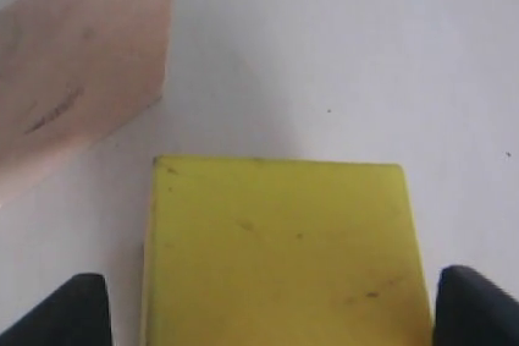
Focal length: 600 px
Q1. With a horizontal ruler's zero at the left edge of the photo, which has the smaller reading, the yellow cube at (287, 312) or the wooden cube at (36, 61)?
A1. the wooden cube

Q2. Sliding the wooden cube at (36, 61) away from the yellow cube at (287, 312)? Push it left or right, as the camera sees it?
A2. left

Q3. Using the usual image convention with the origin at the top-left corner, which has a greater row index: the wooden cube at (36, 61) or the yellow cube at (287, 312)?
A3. the yellow cube

